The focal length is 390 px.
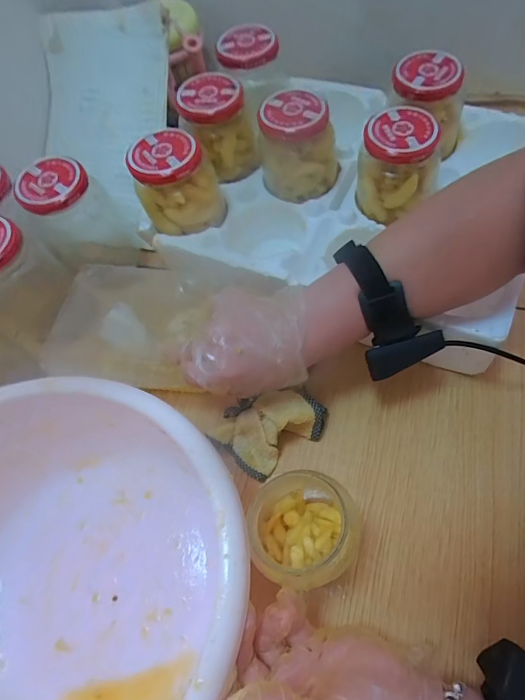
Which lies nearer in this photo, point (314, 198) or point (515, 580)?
point (515, 580)

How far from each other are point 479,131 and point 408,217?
25.1 centimetres

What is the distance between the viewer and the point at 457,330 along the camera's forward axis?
344 mm

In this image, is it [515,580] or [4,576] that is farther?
[4,576]

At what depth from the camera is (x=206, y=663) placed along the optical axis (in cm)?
20.6

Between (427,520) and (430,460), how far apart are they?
5.9 centimetres

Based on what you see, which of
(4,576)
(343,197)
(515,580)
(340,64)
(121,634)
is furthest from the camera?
(340,64)

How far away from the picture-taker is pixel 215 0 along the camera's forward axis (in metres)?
0.650

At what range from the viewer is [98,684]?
31.5 centimetres

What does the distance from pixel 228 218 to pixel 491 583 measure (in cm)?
45.6

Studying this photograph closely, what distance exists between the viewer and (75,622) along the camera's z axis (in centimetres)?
34.4

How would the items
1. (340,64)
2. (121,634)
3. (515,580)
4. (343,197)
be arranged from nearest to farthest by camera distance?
(515,580), (121,634), (343,197), (340,64)

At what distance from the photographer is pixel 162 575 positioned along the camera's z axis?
0.351 meters

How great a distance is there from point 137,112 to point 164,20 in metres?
0.098

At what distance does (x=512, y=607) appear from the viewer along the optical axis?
0.876 ft

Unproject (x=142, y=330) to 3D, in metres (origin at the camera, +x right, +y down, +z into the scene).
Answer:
(-0.125, -0.012, 0.482)

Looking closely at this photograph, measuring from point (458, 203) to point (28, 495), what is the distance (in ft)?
1.501

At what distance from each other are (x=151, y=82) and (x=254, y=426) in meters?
0.437

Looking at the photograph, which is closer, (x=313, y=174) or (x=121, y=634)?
(x=121, y=634)

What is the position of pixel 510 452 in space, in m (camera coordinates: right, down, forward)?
(0.246, 0.101, 0.337)

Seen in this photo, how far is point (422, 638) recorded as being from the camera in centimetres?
27.2

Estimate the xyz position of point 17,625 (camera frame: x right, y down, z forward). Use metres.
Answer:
(-0.224, 0.261, 0.367)

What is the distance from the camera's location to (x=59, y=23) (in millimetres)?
619
